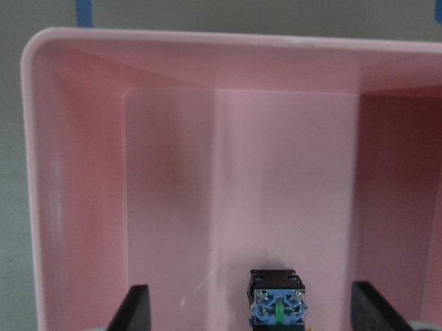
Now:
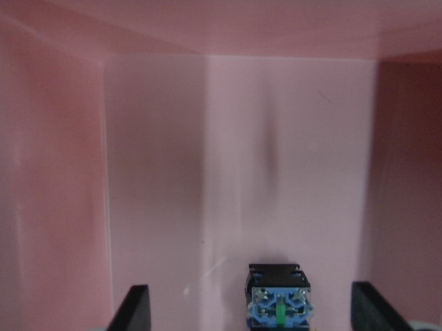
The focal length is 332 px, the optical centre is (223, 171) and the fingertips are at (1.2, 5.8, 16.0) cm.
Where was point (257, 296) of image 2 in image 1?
[258, 297]
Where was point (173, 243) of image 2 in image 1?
[183, 251]
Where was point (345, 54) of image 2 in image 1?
[332, 89]
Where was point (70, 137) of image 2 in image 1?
[98, 157]
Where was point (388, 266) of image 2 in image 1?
[373, 270]
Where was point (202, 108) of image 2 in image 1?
[210, 133]
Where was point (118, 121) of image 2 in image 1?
[137, 143]
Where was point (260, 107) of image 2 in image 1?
[259, 133]
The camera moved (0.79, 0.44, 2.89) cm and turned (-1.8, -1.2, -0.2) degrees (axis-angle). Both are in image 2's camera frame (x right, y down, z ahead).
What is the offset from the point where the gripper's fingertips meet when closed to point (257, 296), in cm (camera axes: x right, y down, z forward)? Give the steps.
Match in image 1: (258, 297)
Lens distortion: small
With the camera's turn undone = (258, 297) rotated by (1.8, 1.2, 0.2) degrees = (264, 286)
Disparity in y = 286 - 296 = -10 px
Pixels from centre = 286 - 171 = 115 px
Depth = (focal length × move down - pixels from centre × move ahead) / disparity = (332 × 0.44 - 115 × 2.89) / (-10) = (146.08 - 332.35) / (-10) = -186.27 / (-10) = 18.6 cm
Right of the camera = (x - centre x) × depth / focal length = (257 - 223) × 18.6 / 332 = 1.9 cm
Down from the camera = (y - centre y) × depth / focal length = (296 - 171) × 18.6 / 332 = 7.0 cm
Offset = (right, down, depth) - fingertips = (1.9, 7.0, 18.6) - (1.2, 5.8, 16.0) = (0.7, 1.2, 2.6) cm
Between the fingers? no
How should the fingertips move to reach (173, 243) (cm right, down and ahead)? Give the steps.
Match in image 1: (183, 251)
Lens distortion: small
With the camera's turn undone = (183, 251) rotated by (1.8, 1.2, 0.2) degrees = (190, 240)
Disparity in x = 190 - 173 = 17 px
Pixels from centre = 190 - 223 = -33 px
Depth = (focal length × move right - pixels from centre × move ahead) / disparity = (332 × 0.79 - (-33) × 2.89) / 17 = (262.28 - (-95.37)) / 17 = 357.65 / 17 = 21.0 cm
Right of the camera = (x - centre x) × depth / focal length = (173 - 223) × 21.0 / 332 = -3.2 cm
Down from the camera = (y - centre y) × depth / focal length = (243 - 171) × 21.0 / 332 = 4.6 cm
Offset = (right, down, depth) - fingertips = (-3.2, 4.6, 21.0) - (1.2, 5.8, 16.0) = (-4.4, -1.2, 5.0) cm
Between the fingers? no
